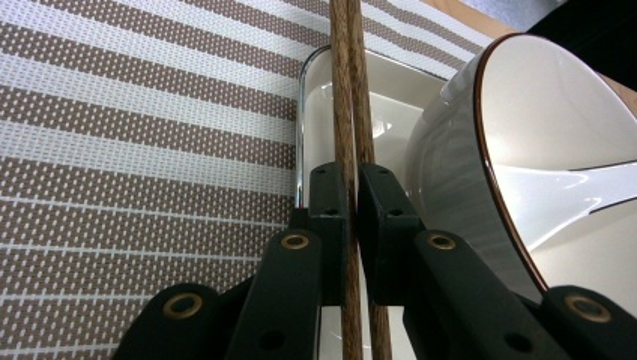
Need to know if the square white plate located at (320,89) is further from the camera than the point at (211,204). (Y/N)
Y
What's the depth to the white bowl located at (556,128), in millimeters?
143 millimeters
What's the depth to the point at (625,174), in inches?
5.0 inches
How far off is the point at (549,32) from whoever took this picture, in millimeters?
1067 millimeters
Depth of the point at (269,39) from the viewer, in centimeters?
15.0 centimeters
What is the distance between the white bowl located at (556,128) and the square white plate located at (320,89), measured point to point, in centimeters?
10.6 centimeters
